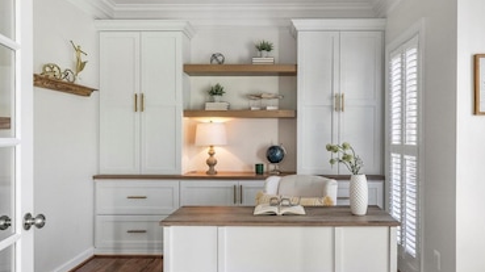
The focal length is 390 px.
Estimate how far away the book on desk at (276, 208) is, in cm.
227.5
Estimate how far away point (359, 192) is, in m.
2.256
